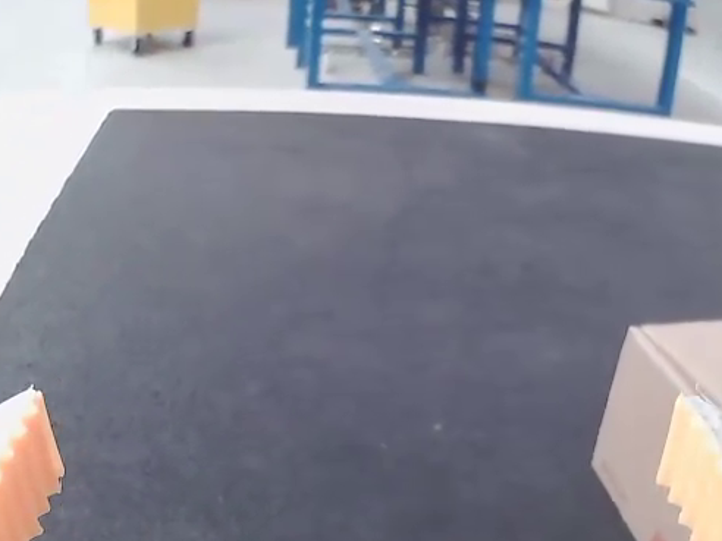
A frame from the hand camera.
Q1. Report the point-to-point distance between the surface at (72, 6) and the surface at (100, 176). Round it. Don't use digits.
A1. Six hundred thirty-one centimetres

Q2. Can you estimate how far the surface at (693, 141) is from the surface at (292, 131)? Round it. Don't use digits.
A2. Fifty-seven centimetres

Q3. Which of the surface at (693, 141) and the surface at (292, 131) is at the greater distance from the camera?
A3. The surface at (693, 141)

Q4. The surface at (320, 430) is how far from the surface at (41, 72)? Round it. Don't use digits.
A4. Four hundred forty-five centimetres

Q5. Estimate how far from the lens the surface at (41, 72) is. Round it. Don't use digits.
A5. Four hundred twenty-eight centimetres

